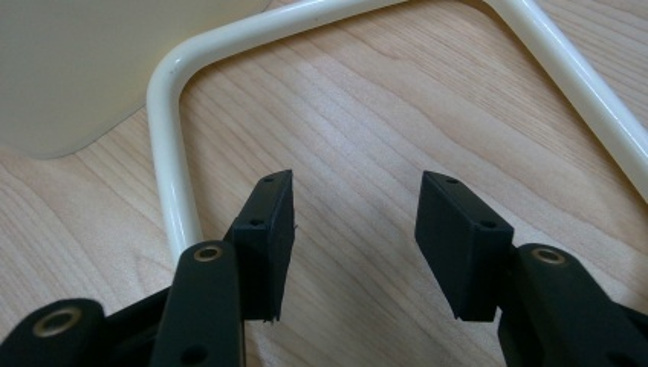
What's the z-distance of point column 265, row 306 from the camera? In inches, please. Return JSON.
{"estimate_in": 2.9}
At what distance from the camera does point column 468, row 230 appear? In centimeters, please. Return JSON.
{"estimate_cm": 7.0}
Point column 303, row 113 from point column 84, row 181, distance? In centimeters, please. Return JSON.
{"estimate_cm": 8.9}
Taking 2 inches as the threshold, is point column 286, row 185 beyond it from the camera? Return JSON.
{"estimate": true}
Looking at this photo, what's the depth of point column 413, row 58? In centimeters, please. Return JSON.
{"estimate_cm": 14.5}
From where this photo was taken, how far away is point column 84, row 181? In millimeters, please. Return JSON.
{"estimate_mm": 129}
